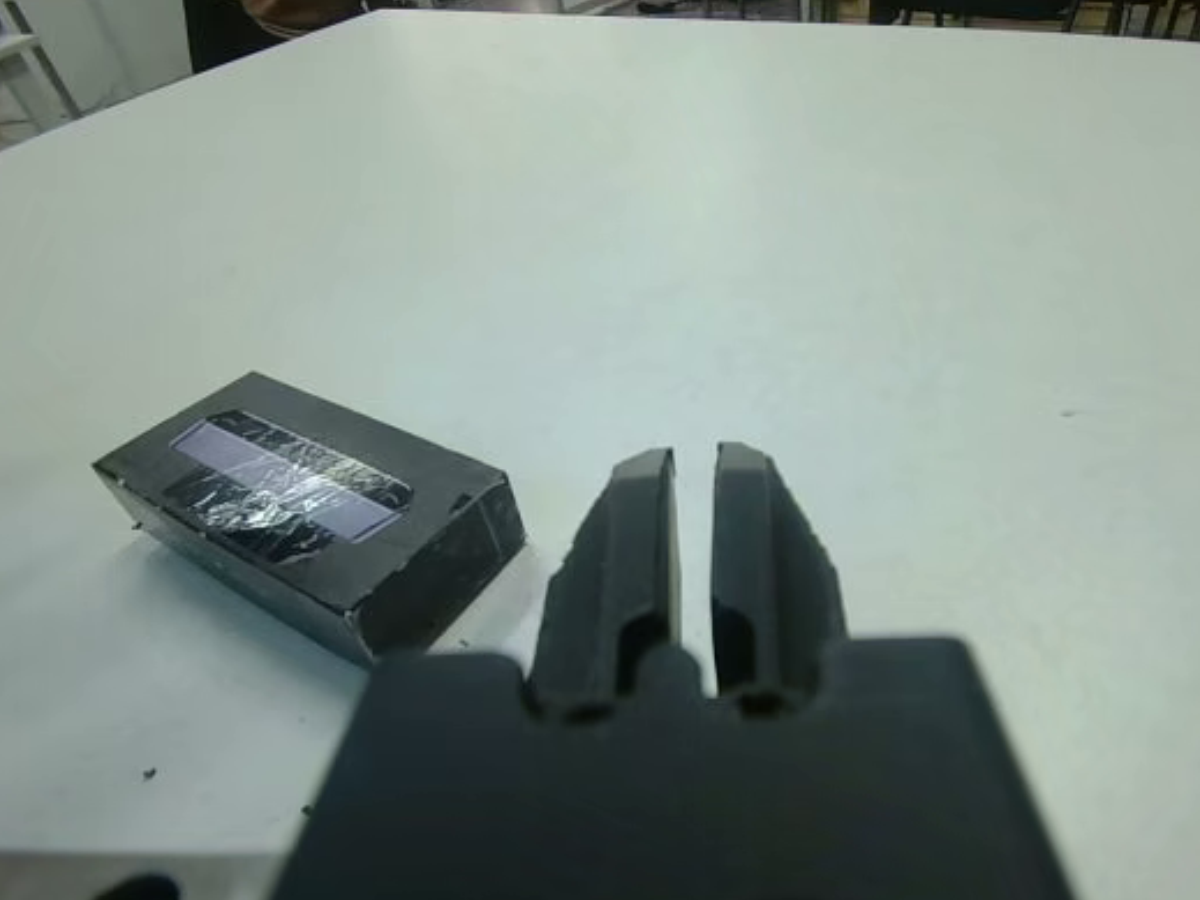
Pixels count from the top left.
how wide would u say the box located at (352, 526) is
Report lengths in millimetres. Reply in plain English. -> Maybe 59 mm.
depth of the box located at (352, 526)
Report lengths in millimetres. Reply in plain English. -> Depth: 178 mm.
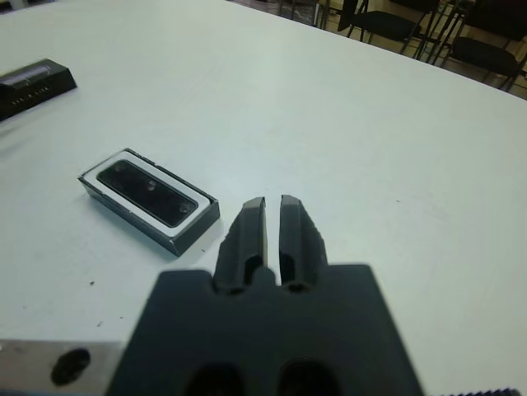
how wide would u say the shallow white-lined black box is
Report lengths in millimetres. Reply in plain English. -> Maybe 52 mm.
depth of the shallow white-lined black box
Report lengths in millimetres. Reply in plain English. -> Depth: 192 mm.
